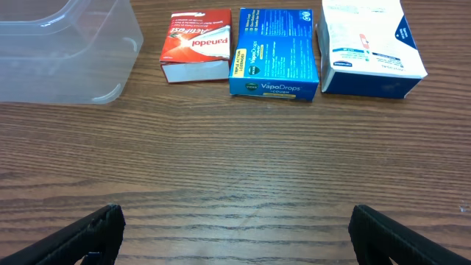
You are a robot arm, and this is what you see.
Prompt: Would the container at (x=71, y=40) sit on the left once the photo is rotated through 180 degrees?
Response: no

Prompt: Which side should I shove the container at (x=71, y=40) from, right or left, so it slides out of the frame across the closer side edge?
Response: right

